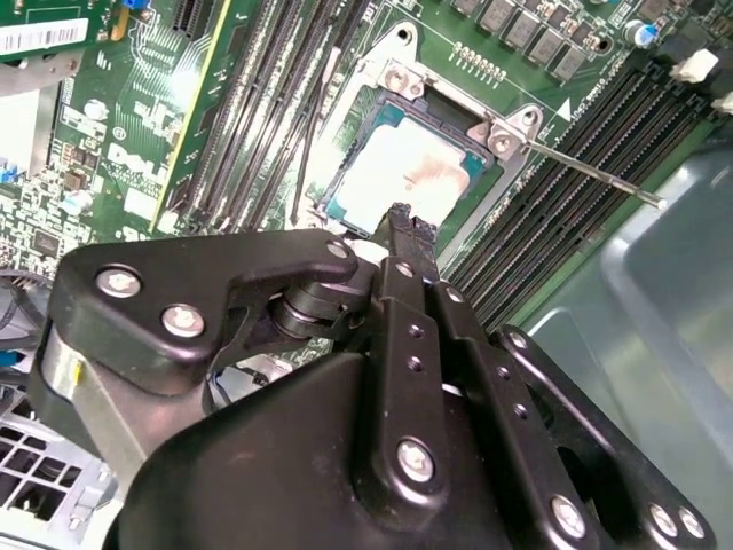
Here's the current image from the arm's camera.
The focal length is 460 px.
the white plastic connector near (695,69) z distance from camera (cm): 14.3
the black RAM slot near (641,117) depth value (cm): 16.6
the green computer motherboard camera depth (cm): 17.9
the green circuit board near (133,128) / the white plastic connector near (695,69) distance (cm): 20.3
